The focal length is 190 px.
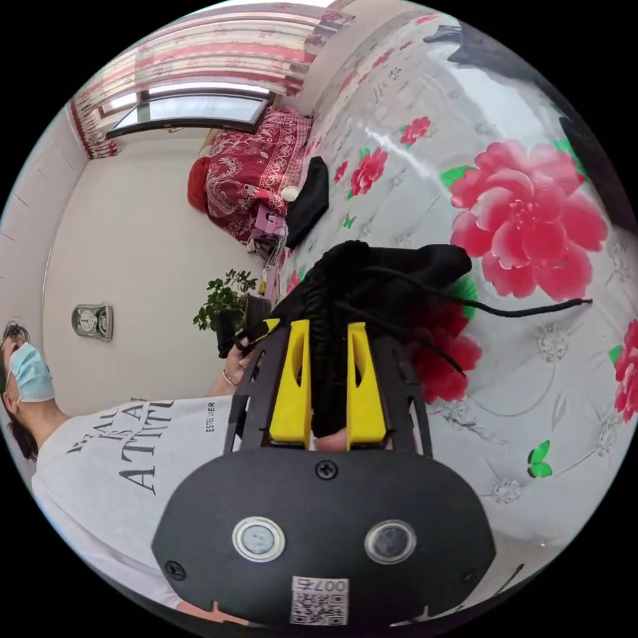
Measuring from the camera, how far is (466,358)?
0.18 metres

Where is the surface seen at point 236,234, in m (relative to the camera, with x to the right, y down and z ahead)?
(-0.859, -0.921, 1.631)

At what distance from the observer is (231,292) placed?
49.52 inches

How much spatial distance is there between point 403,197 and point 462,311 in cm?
26.7

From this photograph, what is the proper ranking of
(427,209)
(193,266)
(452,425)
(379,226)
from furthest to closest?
1. (193,266)
2. (379,226)
3. (427,209)
4. (452,425)

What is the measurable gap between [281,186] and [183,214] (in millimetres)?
1111

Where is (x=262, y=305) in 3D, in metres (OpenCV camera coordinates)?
(-0.408, -0.148, 1.252)

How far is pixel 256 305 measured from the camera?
1.21m

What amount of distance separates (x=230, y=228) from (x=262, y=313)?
3.551 ft

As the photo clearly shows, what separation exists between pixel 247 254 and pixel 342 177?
4.575 feet

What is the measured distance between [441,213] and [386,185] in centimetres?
19.7

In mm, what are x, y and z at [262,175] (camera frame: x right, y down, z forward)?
(-441, -1130, 1088)

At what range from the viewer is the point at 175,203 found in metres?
1.30

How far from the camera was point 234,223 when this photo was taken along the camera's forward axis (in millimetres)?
1529

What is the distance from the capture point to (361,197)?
1.451 ft

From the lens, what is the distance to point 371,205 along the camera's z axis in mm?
399

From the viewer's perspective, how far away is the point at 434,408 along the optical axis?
20.3 cm

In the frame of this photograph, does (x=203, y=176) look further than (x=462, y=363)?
Yes

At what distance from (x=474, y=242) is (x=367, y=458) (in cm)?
28.2

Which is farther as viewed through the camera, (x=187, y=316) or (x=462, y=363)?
(x=187, y=316)

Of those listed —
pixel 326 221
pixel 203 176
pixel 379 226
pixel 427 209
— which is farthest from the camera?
pixel 203 176

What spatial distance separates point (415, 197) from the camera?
0.904 feet

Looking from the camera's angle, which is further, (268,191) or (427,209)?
(268,191)
